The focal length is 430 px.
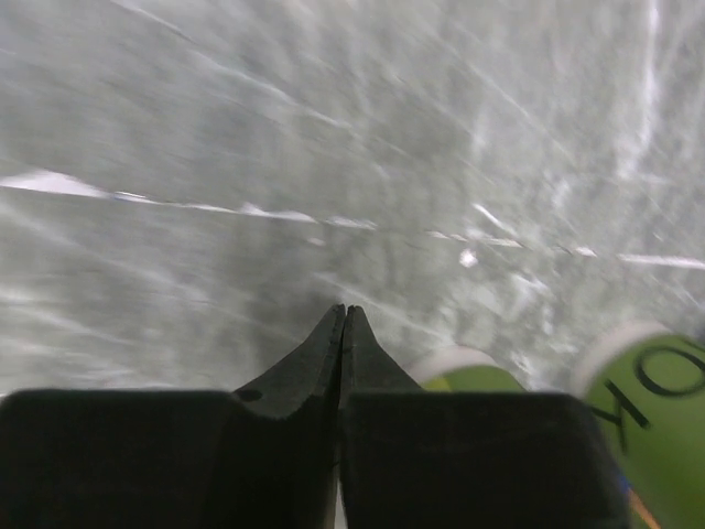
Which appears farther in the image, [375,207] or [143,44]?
[375,207]

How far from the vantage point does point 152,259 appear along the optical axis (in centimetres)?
14.0

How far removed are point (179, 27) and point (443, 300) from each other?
0.131 meters

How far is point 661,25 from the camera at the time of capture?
5.56 inches

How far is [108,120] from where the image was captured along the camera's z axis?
0.382 feet

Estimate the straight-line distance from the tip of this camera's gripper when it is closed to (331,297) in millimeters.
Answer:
18

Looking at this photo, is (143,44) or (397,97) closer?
(143,44)

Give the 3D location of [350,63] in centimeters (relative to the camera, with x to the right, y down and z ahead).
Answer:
(-0.3, -5.7, 12.4)

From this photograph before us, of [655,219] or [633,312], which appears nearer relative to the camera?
[655,219]

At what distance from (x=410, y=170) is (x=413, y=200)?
0.011m

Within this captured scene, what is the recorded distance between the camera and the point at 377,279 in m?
0.166

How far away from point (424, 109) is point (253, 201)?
0.061 m

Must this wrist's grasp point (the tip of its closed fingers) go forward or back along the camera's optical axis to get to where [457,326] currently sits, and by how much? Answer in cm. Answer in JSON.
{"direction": "forward", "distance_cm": 4.1}

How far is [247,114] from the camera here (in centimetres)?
12.4

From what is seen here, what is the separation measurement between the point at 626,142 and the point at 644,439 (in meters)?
0.123

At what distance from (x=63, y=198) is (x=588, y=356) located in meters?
0.234

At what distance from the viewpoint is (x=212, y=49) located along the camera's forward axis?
0.114 m

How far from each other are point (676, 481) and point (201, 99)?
0.708 feet

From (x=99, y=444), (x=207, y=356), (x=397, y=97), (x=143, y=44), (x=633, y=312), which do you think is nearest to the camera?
(x=99, y=444)

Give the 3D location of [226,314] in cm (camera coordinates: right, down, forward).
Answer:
(-4.9, 1.9, 15.8)

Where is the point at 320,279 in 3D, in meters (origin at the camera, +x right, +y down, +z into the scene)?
(-0.015, 0.006, 0.160)

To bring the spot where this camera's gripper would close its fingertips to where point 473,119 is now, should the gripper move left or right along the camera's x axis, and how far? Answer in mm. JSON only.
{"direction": "right", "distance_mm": 42}

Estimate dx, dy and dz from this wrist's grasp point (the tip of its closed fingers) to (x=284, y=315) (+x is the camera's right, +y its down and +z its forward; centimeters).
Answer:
(-2.4, 0.2, 1.5)

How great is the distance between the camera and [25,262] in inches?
5.14

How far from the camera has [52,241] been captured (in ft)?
0.424

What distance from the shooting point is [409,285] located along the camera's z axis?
171 millimetres

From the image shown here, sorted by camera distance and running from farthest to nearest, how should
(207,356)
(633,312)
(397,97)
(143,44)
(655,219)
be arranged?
(633,312) > (655,219) > (207,356) > (397,97) > (143,44)
